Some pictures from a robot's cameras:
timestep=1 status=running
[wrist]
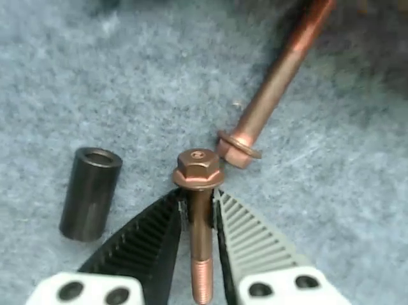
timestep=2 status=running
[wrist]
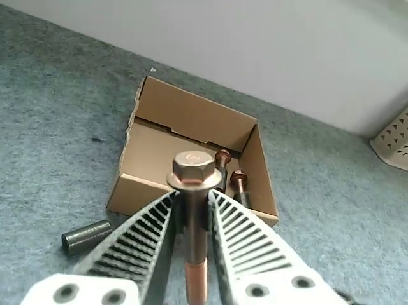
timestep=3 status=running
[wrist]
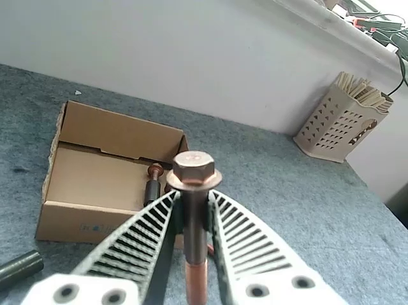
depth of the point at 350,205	58.0 centimetres
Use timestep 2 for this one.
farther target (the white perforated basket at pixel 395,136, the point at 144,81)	the white perforated basket at pixel 395,136
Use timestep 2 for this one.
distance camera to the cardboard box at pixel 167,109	34.5 centimetres
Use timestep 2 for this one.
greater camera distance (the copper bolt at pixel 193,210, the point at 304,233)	the point at 304,233
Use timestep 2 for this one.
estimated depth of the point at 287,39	46.4 centimetres
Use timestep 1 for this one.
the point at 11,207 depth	12.2 centimetres
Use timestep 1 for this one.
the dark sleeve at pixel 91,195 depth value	10.9 centimetres
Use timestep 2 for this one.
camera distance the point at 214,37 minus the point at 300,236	10.9 centimetres
